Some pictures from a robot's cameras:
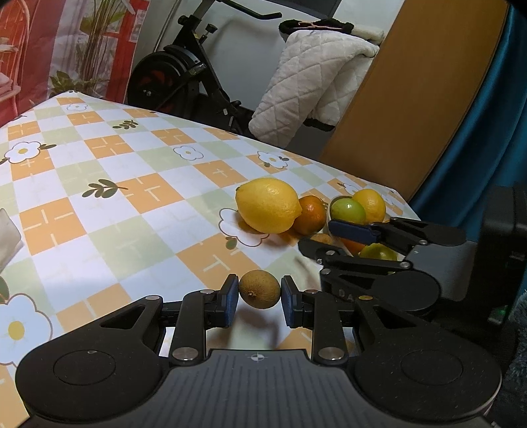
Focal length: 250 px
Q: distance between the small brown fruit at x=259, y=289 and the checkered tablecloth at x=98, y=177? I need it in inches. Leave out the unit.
8.1
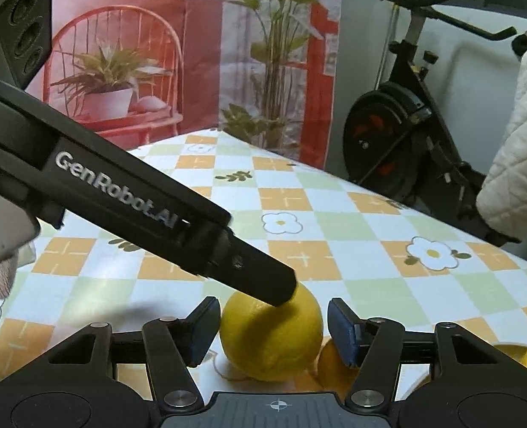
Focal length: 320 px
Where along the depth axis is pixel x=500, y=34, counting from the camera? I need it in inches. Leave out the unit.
28.8
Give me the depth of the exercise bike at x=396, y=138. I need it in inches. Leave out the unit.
40.9
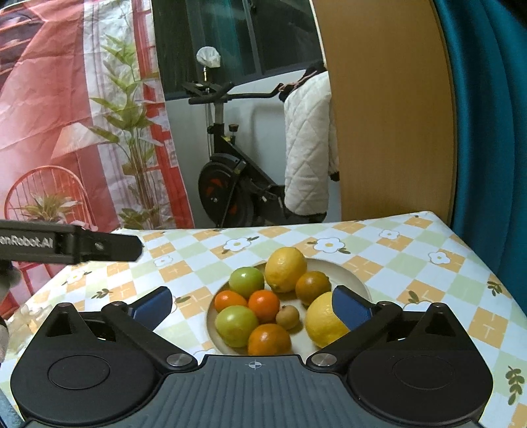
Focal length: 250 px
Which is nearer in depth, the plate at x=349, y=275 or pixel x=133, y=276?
plate at x=349, y=275
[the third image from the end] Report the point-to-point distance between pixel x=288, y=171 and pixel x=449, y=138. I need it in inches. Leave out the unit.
21.2
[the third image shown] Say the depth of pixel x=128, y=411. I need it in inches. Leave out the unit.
1.4
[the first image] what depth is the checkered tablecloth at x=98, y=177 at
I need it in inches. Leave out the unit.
8.7
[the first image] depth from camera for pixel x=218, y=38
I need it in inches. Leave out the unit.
44.0
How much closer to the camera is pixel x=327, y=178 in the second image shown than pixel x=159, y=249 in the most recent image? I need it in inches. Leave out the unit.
4.0
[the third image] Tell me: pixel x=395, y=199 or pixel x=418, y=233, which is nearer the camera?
pixel x=418, y=233
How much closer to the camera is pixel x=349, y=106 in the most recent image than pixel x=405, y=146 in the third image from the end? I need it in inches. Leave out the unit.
3.9
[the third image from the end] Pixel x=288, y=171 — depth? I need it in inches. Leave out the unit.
16.4
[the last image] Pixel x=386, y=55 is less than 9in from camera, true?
No.
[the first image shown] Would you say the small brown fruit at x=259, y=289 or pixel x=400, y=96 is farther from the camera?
pixel x=400, y=96
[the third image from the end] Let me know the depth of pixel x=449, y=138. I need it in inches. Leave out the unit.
21.6
